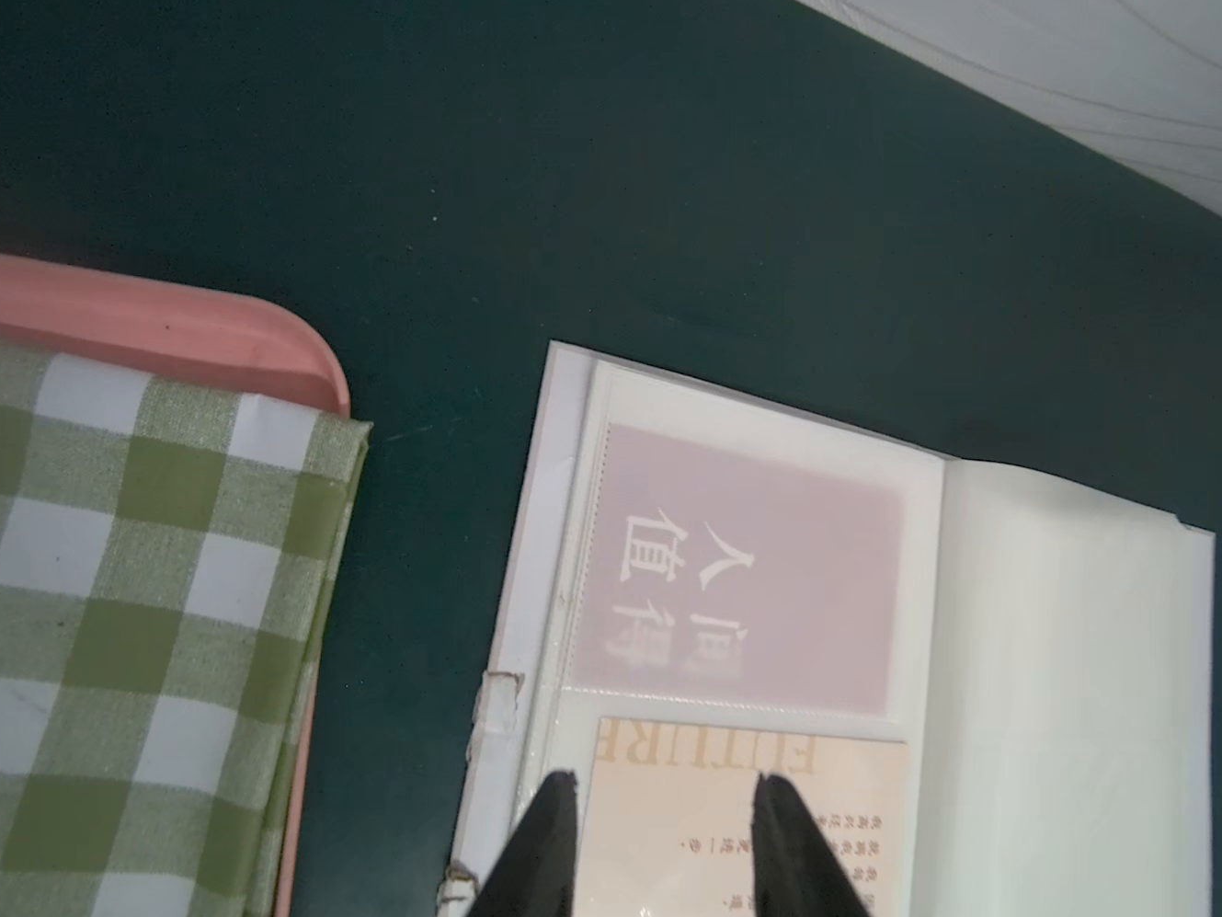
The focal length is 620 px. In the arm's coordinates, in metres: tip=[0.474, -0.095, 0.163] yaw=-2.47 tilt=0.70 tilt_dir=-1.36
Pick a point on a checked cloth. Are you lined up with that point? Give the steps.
Checked cloth: pixel (34, 601)
Where the gripper would land if lowered straight down: (536, 674)
Gap right in the picture ≈ -0.140 m
Gap up in the picture ≈ 0.027 m
Picture right, in the arm's axes = (cos(yaw), sin(yaw)) = (cos(-2.47), sin(-2.47)) = (-0.783, -0.622)
Picture up, in the arm's axes = (-sin(yaw), cos(yaw)) = (0.622, -0.783)
Move = gap right × picture right + gap up × picture up = -0.140 × (-0.783, -0.622) + 0.027 × (0.622, -0.783) = (0.126, 0.066) m
New position = tip + move = (0.474, -0.095) + (0.126, 0.066) = (0.600, -0.029) m
Length of the move = √(0.126² + 0.066²) = 0.142 m
Lined up (within 0.02 m)? 0.142 ≥ 0.02, so no
